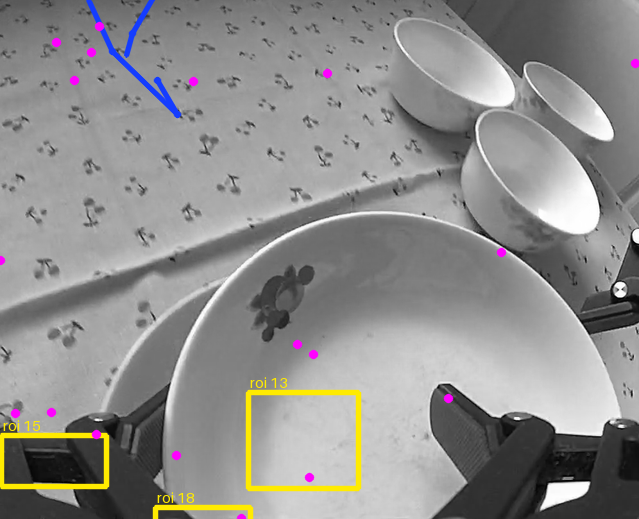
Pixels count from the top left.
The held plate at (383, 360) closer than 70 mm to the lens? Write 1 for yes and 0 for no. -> 0
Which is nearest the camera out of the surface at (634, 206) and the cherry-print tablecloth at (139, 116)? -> The cherry-print tablecloth at (139, 116)
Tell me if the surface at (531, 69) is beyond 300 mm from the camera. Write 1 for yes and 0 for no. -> 1
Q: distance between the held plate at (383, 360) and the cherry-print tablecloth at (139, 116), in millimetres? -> About 215 mm
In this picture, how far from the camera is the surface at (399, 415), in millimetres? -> About 161 mm
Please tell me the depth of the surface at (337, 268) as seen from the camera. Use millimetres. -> About 167 mm
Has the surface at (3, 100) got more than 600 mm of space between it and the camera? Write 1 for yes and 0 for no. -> 0
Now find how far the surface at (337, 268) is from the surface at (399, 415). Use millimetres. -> About 57 mm
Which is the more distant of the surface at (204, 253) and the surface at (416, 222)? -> The surface at (204, 253)
